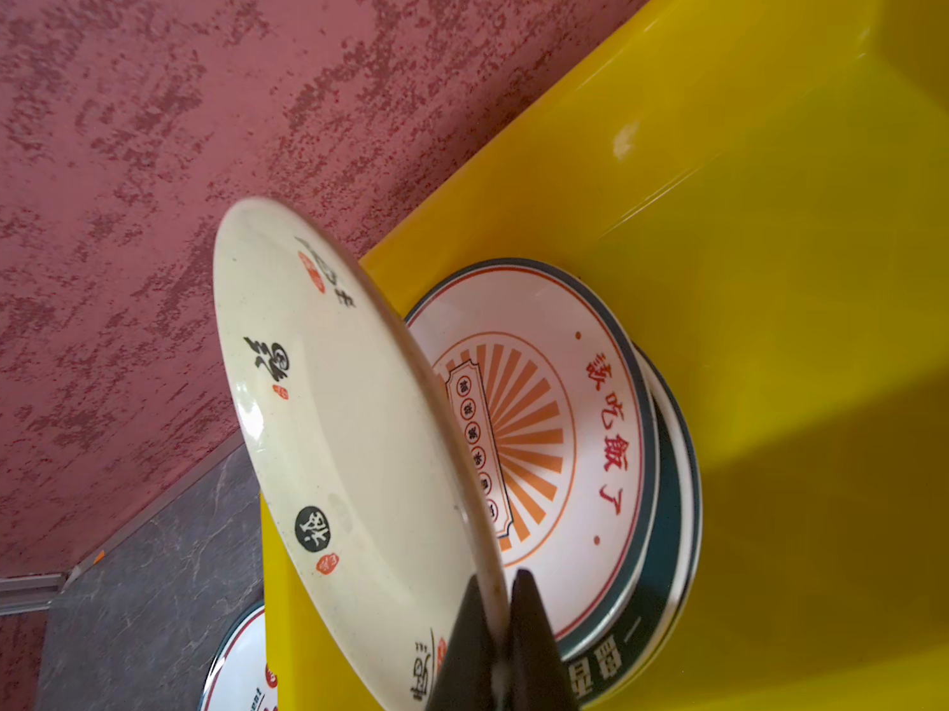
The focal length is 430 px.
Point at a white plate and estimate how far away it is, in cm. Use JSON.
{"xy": [524, 343], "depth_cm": 20.7}
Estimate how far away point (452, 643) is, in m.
0.073
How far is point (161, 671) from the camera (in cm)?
41.4
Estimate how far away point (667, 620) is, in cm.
15.8
